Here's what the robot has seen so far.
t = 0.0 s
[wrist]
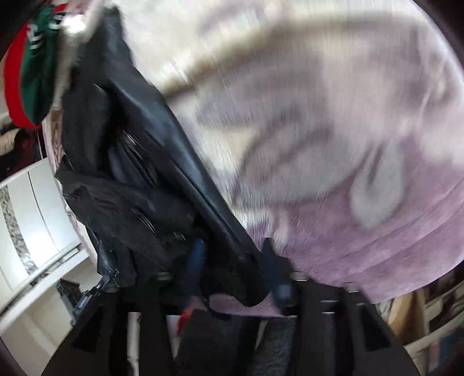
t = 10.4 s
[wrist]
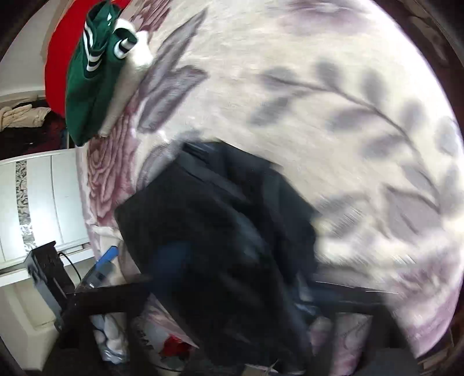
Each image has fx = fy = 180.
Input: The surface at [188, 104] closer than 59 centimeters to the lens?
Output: Yes.
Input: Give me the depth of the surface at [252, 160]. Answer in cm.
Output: 22 centimeters.
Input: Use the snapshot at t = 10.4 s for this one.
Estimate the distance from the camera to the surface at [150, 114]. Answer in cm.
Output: 31 centimeters.
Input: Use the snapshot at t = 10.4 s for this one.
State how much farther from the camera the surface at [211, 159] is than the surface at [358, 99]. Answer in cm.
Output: 10 centimeters.
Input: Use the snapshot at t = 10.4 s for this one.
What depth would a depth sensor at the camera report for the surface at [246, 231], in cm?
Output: 20 centimeters.
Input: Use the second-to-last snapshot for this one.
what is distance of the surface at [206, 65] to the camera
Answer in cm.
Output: 8 centimeters.
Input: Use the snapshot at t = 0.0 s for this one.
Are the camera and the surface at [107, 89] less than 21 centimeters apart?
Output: Yes.
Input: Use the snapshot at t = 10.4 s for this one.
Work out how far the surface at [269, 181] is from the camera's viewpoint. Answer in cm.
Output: 20 centimeters.
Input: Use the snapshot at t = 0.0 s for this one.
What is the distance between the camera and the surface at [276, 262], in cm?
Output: 9 centimeters.
